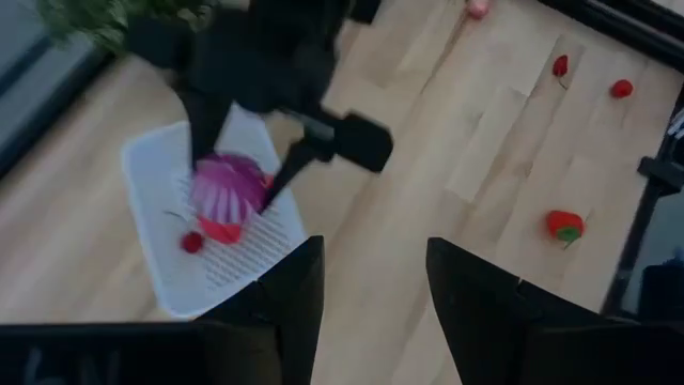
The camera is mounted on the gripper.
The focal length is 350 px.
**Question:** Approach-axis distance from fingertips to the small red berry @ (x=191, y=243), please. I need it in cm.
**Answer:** 26.3

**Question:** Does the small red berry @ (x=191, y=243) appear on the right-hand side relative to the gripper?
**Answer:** No.

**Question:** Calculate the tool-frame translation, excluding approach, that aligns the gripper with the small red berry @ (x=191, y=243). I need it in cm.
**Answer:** left by 18.9 / down by 13.4

